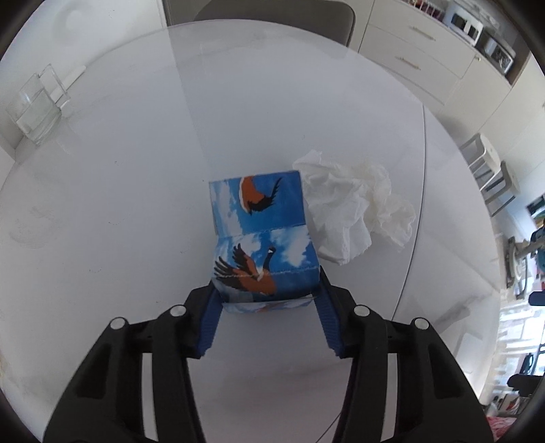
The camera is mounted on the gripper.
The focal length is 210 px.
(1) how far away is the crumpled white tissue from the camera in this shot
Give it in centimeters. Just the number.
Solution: 11.2
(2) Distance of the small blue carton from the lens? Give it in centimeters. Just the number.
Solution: 10.2
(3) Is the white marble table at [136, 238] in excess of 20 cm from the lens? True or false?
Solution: False
